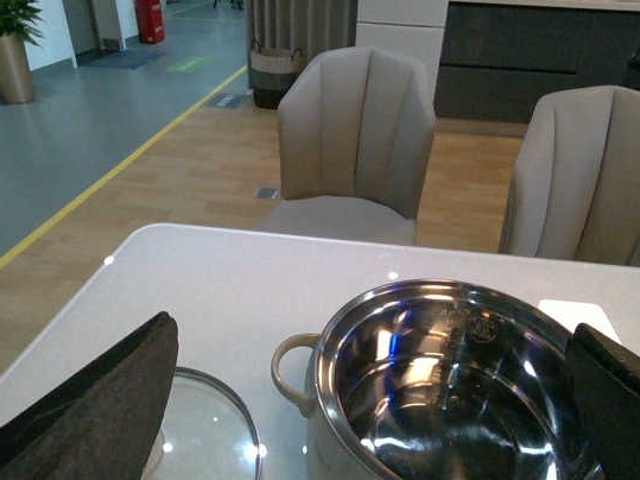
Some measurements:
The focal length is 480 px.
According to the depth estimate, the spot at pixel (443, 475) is 42 centimetres from the camera.
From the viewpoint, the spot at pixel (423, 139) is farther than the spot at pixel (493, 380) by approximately 88 centimetres.
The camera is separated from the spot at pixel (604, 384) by 9 centimetres.
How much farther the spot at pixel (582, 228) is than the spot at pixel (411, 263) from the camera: 42 centimetres.
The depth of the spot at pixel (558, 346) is 41 centimetres.
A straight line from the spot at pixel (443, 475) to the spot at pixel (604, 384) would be 38 centimetres long.
